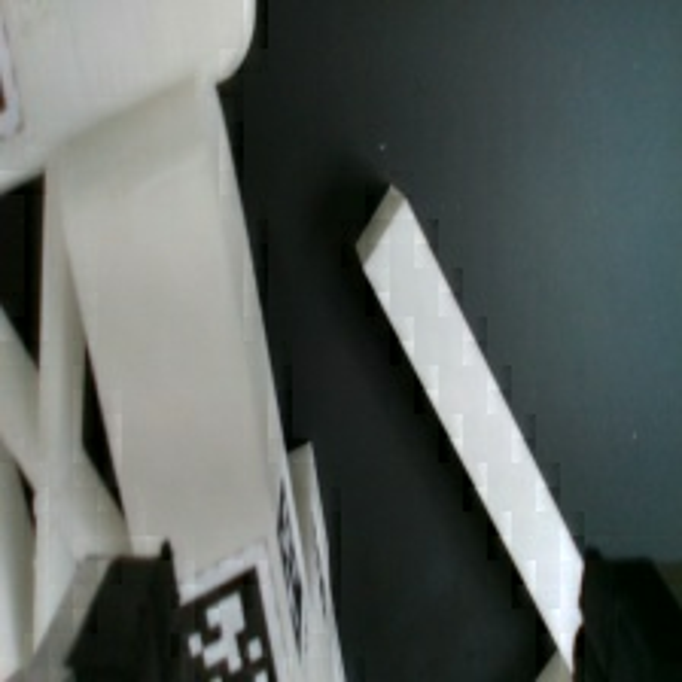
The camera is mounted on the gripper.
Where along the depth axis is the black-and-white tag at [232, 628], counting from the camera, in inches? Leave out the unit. 4.4
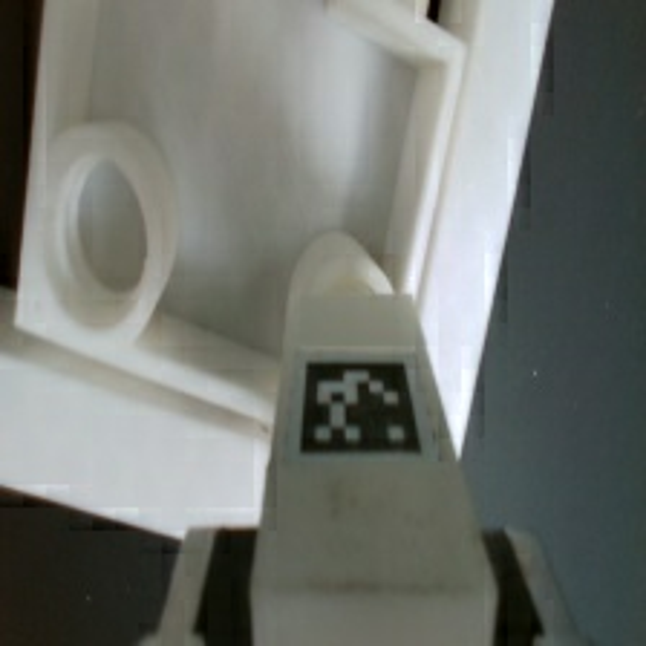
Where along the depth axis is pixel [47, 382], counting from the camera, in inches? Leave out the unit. 4.6
